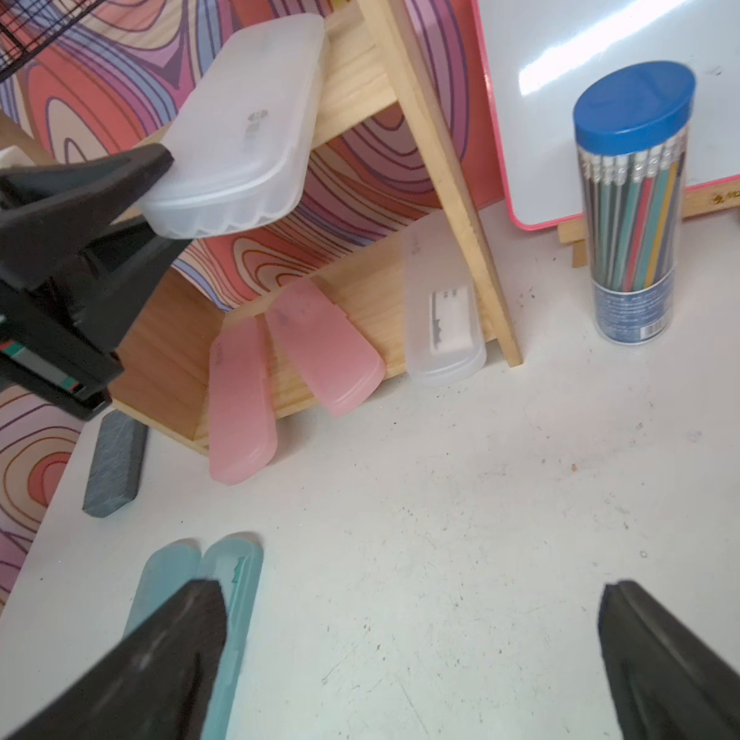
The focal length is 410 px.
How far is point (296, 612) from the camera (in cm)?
40.0
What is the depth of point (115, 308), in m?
0.188
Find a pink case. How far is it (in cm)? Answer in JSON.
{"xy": [337, 361], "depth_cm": 43.9}
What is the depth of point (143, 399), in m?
0.453
